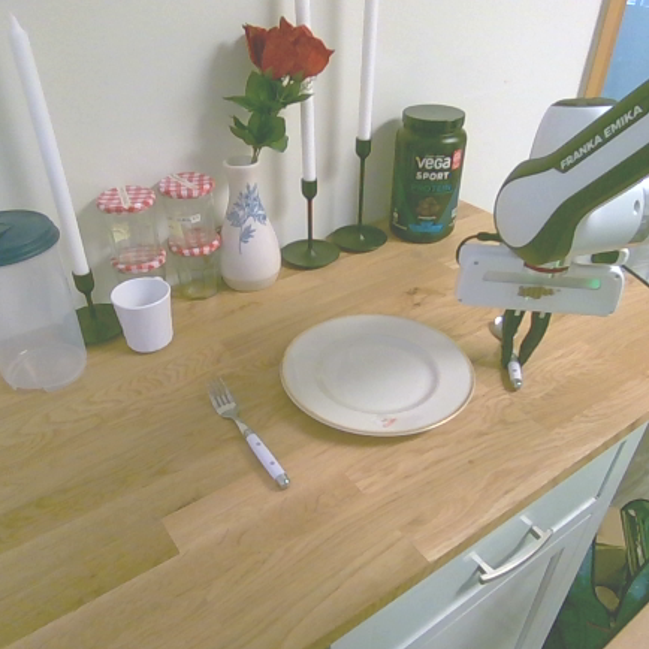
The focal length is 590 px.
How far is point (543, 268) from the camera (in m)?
0.71
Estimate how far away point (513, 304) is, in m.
0.75
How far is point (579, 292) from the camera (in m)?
0.73
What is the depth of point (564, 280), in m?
0.72
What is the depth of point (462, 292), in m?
0.75
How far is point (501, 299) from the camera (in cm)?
75.0
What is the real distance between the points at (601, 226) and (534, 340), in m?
0.26
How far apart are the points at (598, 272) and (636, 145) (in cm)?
27.7
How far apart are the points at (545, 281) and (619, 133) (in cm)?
28.9
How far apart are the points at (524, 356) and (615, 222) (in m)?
0.29
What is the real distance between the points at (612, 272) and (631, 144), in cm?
28.0
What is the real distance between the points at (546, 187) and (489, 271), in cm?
21.3
